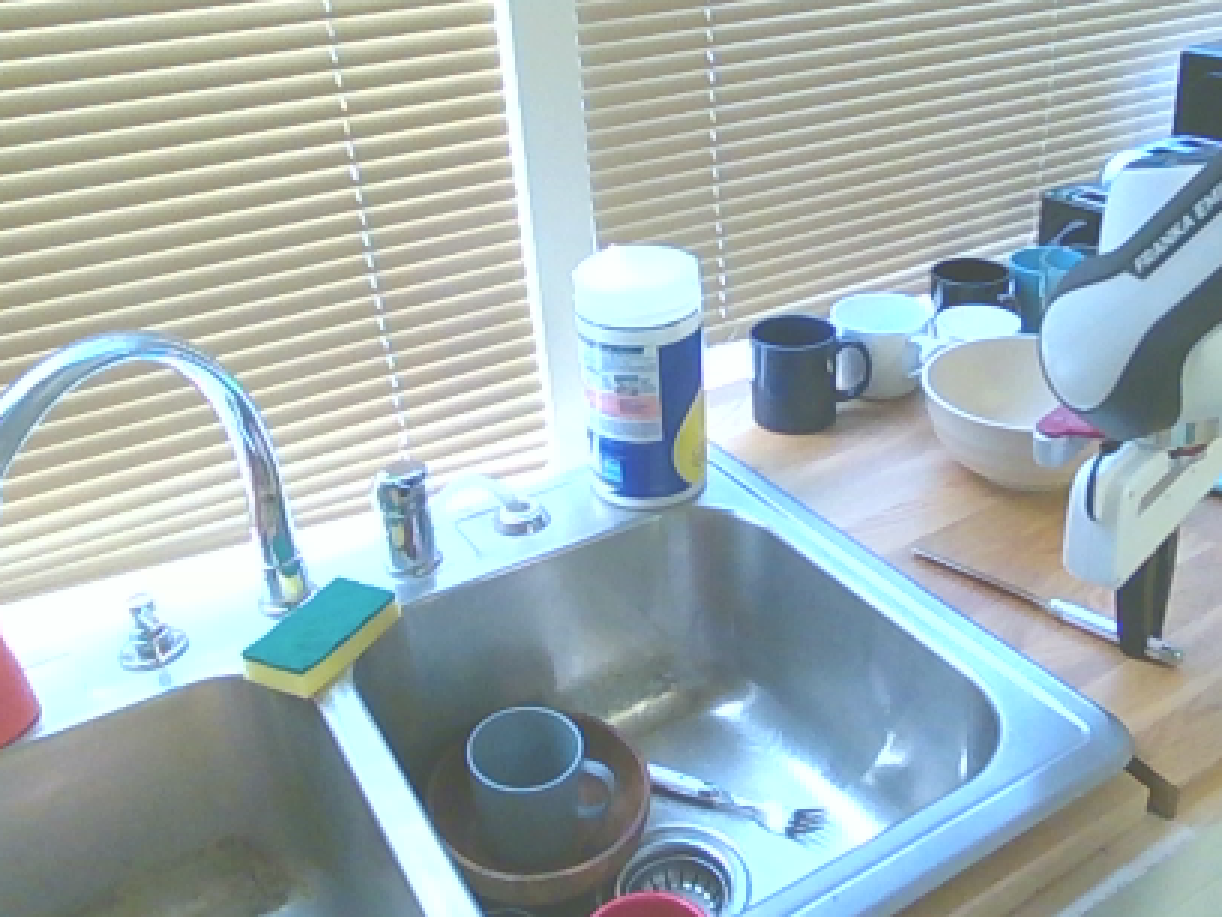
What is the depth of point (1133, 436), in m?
0.622
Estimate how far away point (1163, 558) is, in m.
0.806
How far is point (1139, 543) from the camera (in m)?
0.744
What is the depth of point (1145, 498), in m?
0.745
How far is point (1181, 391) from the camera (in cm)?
60.2
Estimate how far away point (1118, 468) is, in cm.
72.2
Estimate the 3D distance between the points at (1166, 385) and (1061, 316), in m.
0.066
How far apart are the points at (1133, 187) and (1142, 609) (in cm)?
29.7
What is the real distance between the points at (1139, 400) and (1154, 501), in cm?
18.0
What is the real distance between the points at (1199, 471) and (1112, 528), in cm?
13.4
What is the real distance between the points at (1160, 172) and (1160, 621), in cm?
32.8
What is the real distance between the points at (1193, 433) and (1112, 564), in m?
0.098
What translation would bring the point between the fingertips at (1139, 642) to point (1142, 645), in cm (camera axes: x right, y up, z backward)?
-0.3, 0.1, 1.4
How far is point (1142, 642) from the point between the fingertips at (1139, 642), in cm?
1.6
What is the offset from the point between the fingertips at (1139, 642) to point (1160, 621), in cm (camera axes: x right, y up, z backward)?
1.0, 1.7, 1.1
